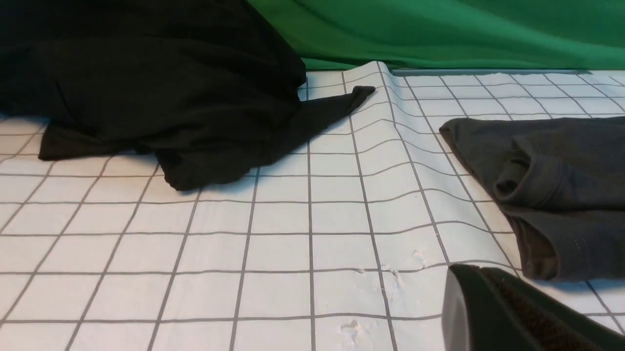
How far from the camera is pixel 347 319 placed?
273mm

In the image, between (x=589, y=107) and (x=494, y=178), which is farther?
(x=589, y=107)

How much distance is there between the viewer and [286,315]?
10.82 inches

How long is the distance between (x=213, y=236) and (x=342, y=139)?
18.4 centimetres

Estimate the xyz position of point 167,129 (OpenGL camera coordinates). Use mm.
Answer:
(-119, 41, -357)

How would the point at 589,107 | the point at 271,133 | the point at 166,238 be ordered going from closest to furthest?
the point at 166,238 → the point at 271,133 → the point at 589,107

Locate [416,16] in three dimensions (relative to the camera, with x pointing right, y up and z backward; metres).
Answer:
(0.135, 0.217, -0.582)

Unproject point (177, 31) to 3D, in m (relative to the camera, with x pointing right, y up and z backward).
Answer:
(-0.132, 0.144, -0.427)

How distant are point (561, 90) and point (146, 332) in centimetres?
54.5

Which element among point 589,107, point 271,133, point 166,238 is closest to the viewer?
point 166,238

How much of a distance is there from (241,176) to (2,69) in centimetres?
24.6

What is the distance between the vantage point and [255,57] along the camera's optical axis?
0.445 m

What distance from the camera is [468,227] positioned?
33.4 centimetres

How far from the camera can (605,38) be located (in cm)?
60.7

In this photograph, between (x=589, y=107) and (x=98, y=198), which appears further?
(x=589, y=107)

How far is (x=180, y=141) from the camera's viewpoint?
0.355m

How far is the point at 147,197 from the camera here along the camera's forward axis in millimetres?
373

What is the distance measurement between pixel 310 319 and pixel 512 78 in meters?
0.468

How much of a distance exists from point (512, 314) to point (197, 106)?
1.051 feet

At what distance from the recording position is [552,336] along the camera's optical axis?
0.085 meters

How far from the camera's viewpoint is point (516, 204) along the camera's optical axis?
33.9 cm

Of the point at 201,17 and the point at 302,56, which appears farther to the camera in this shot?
the point at 302,56

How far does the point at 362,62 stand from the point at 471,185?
28.9 cm
